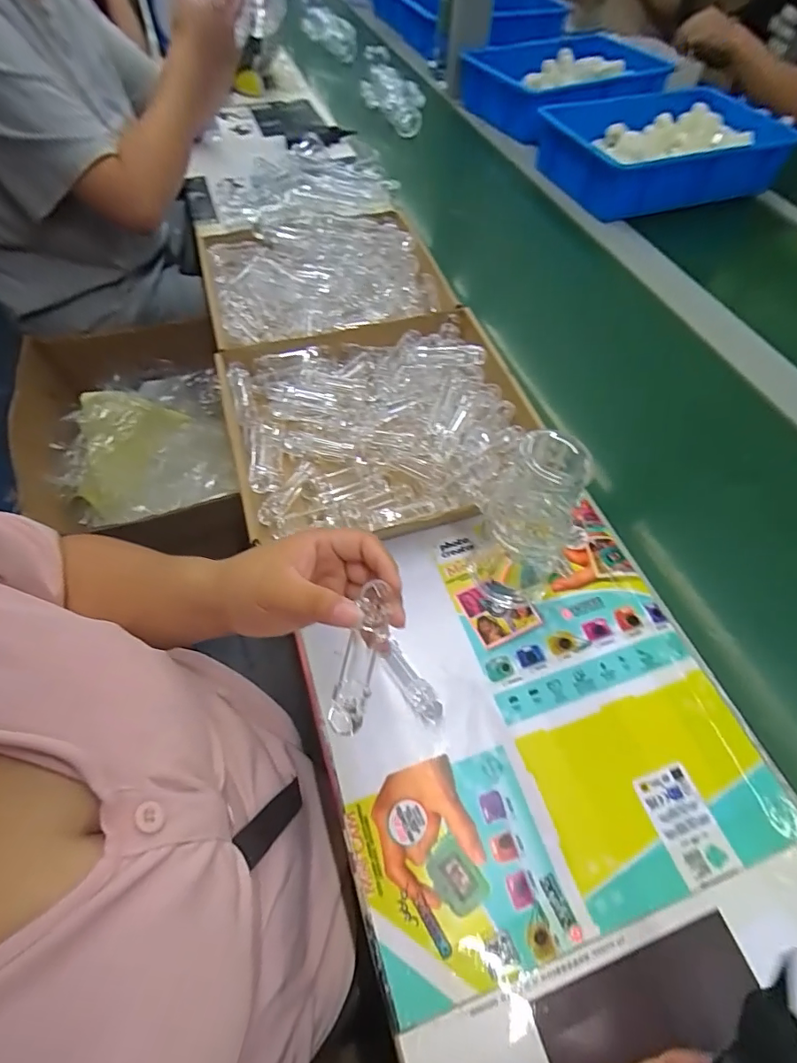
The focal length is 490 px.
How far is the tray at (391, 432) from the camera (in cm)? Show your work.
Opposite edges: (236, 468), (529, 410)
Actual size ≈ 33.0 cm
Apparent size = √((529 − 236)² + (468 − 410)²) = 299 px
Distance = focal length × actual size / apparent size = 490 × 33.0 / 299 = 54.1 cm
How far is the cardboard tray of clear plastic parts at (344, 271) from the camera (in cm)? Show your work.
Opposite edges: (209, 305), (443, 278)
Actual size ≈ 31.8 cm
Apparent size = √((443 − 209)² + (305 − 278)²) = 236 px
Distance = focal length × actual size / apparent size = 490 × 31.8 / 236 = 66.0 cm
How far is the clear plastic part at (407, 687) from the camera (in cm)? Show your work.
Opposite edges: (386, 644), (439, 723)
Actual size ≈ 8.0 cm
Apparent size = √((439 − 386)² + (723 − 644)²) = 95 px
Distance = focal length × actual size / apparent size = 490 × 8.0 / 95 = 41.3 cm
